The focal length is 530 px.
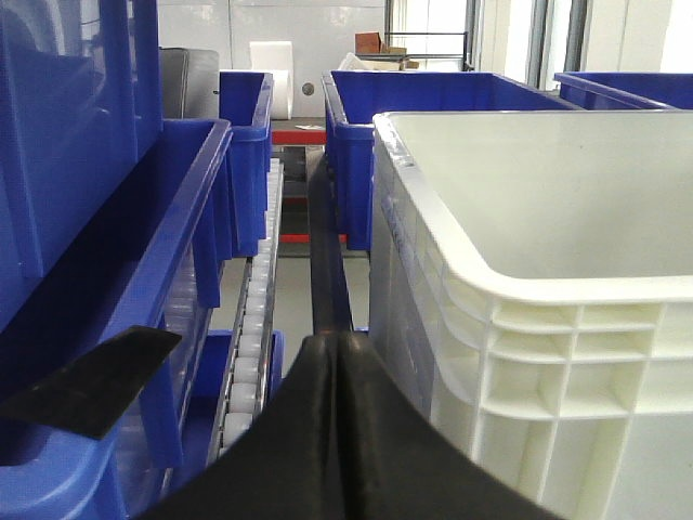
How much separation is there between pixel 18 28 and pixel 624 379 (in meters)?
0.31

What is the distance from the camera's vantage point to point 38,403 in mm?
198

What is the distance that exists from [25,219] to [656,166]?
19.19 inches

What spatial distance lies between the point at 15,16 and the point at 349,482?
0.28 m

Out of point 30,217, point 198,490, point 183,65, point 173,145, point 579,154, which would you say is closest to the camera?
point 198,490

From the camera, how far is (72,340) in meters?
0.48

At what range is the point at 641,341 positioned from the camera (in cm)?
18.0

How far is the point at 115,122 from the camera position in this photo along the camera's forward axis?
0.43 metres

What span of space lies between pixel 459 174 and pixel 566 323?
0.30m

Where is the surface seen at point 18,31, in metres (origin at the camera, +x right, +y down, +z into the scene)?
(-0.157, -0.102, 0.269)

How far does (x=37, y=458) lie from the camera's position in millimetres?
178

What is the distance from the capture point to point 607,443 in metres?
0.20

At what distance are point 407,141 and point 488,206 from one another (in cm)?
9.3

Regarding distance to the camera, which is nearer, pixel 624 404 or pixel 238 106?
pixel 624 404

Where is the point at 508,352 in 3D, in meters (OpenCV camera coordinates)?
(0.058, 0.039, 0.180)

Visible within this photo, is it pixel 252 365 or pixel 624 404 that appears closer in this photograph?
pixel 624 404

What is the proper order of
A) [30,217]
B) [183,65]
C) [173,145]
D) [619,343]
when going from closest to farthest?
[619,343] < [30,217] < [173,145] < [183,65]

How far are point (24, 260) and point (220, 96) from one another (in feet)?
2.49

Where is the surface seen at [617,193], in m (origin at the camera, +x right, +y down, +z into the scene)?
(0.252, -0.039, 0.478)

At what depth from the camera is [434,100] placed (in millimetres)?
1026

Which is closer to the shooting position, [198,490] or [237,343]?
[198,490]

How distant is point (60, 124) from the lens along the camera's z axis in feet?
1.06

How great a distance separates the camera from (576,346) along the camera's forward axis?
0.591 feet
